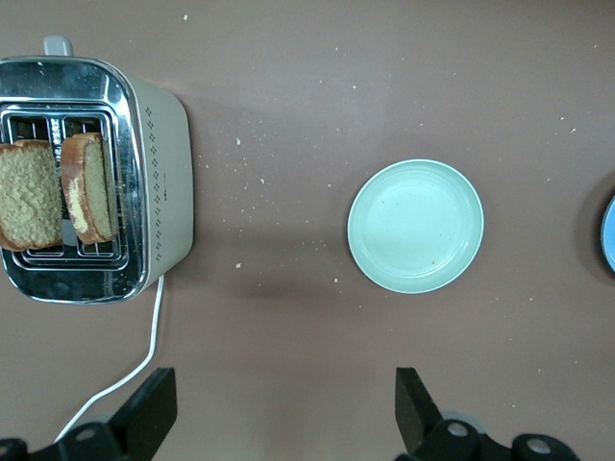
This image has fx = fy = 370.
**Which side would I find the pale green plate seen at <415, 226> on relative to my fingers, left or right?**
Right.

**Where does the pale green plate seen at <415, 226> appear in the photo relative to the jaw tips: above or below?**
Above.

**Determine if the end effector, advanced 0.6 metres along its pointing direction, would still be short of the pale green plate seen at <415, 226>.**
No.

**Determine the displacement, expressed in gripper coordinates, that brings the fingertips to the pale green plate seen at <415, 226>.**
0.166 metres right, 0.040 metres up, 0.397 metres forward.

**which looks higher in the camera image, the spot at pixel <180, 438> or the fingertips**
The fingertips.

